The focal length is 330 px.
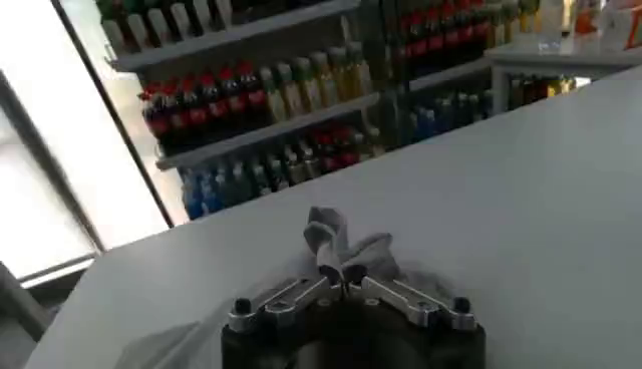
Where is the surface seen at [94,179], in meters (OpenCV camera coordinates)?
(-1.225, -0.047, 1.771)

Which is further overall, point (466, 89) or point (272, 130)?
point (466, 89)

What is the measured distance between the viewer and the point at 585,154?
436 mm

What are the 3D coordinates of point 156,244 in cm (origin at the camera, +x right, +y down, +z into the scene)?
(-25.3, 8.5, 50.5)

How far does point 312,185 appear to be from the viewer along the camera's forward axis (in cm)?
55.6

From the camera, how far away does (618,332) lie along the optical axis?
22.8 cm

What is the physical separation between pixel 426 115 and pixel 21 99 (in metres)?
1.889

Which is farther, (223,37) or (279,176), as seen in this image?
(279,176)

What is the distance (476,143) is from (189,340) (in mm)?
497

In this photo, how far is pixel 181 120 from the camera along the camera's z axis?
1.177 metres

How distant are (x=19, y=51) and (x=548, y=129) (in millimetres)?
2055

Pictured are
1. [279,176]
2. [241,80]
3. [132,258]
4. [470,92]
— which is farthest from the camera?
[470,92]

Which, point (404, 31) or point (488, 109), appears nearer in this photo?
point (404, 31)

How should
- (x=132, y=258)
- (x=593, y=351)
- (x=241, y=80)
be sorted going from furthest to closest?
(x=241, y=80) → (x=132, y=258) → (x=593, y=351)

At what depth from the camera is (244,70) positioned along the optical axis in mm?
1210

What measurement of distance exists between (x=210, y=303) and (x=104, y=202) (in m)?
1.827

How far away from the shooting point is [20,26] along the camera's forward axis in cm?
146.4

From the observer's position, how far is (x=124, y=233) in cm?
192.0

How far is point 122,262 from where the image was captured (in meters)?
0.481

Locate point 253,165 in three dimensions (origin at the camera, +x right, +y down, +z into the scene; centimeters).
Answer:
(-28.5, -9.5, 137.4)

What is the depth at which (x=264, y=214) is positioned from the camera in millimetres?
507

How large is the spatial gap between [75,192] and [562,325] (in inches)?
84.40

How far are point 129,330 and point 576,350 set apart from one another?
0.400 meters
